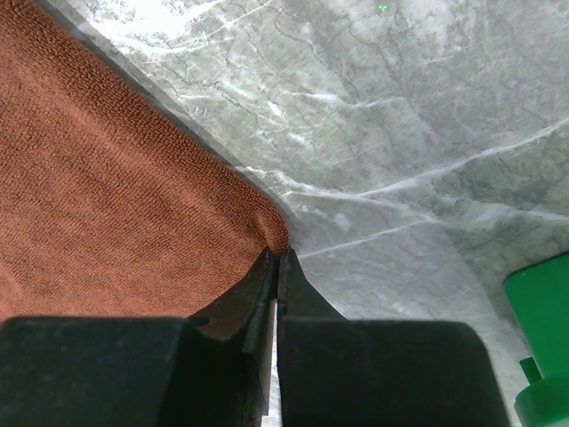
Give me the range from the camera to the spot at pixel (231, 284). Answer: about 16.3 centimetres
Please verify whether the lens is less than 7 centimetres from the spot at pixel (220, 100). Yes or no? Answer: no
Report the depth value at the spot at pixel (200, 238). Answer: about 14.8 centimetres
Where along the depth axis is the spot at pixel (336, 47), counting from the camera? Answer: about 10.1 centimetres
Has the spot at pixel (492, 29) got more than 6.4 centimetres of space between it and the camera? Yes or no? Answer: yes
